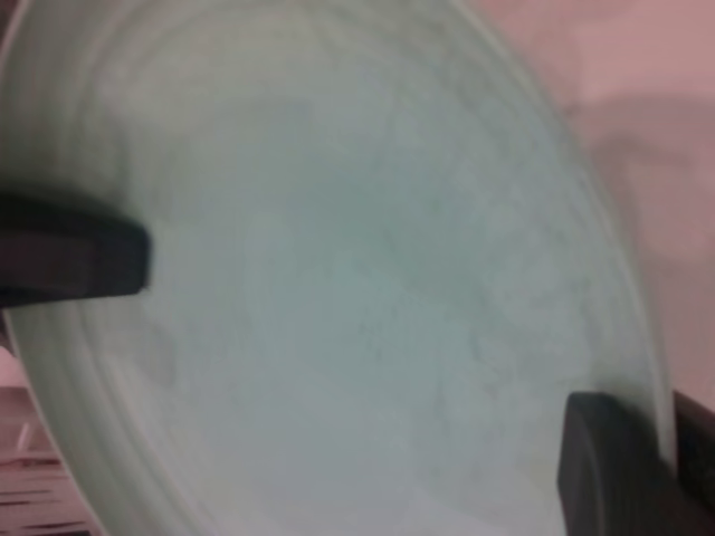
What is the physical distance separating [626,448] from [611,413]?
1.2cm

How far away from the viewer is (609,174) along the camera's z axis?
241 mm

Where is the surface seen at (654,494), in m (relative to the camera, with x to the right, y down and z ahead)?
(0.040, 0.029, 0.091)

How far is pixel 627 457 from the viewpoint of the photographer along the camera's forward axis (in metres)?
0.100

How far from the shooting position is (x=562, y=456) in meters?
0.112

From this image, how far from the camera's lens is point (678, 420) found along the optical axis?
11.4cm

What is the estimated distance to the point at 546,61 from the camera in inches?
10.48

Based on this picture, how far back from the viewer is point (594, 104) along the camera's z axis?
248mm

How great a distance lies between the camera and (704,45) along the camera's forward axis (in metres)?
0.222

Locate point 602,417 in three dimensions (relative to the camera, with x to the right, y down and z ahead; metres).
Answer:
(0.041, 0.024, 0.112)

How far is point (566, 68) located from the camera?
25.9 centimetres

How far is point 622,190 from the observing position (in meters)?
0.237

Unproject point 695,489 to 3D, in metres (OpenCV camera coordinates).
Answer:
(0.055, 0.034, 0.109)
